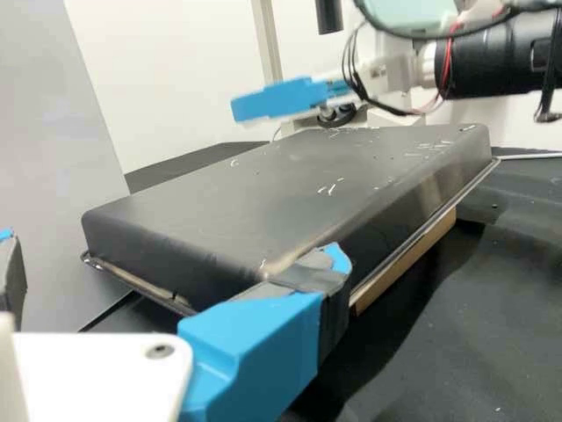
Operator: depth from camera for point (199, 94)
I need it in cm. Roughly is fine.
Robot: 114 cm
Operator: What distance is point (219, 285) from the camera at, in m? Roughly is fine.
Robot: 0.23 m
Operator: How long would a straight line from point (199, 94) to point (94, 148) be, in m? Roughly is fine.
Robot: 0.81 m
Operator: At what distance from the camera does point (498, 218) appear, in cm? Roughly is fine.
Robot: 42 cm
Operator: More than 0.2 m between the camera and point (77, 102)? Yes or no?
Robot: Yes
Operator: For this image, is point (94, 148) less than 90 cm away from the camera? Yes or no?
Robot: Yes
